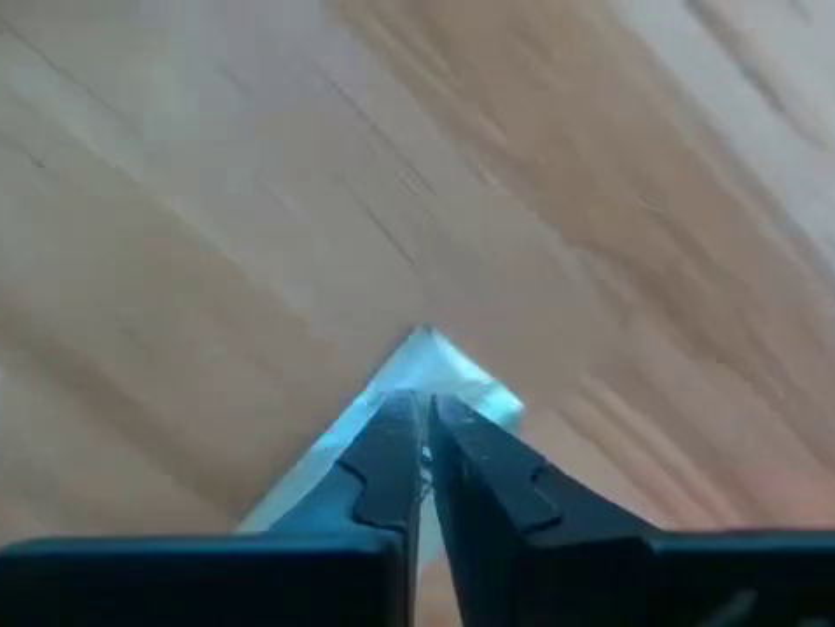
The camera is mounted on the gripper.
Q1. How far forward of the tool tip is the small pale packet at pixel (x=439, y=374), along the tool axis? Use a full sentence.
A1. The approach-axis offset between the TCP and the small pale packet at pixel (x=439, y=374) is 0.4 inches.

